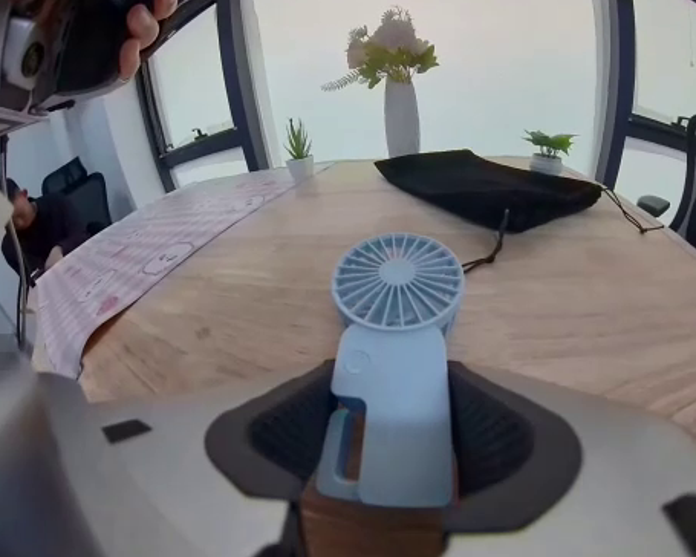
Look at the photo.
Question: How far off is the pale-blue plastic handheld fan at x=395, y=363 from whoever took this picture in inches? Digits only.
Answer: 3.6

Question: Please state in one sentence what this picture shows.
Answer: The picture shows a gripper holding a light blue handheld fan over a wooden table, with a black drawstring pouch and several plants behind it.

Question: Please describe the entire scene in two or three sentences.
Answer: A gripper with dark jaws holds a light blue portable fan above a wooden table in a bright room with large windows. On the table are a black drawstring pouch, a white vase of flowers, two small potted plants and a pink and white patterned cloth. Dark chairs stand at the sides, a person is partly visible at the left, and a hand holds a dark device at the upper left.

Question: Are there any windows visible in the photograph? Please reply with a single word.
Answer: Yes

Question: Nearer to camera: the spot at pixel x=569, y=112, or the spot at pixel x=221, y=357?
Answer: spot at pixel x=221, y=357

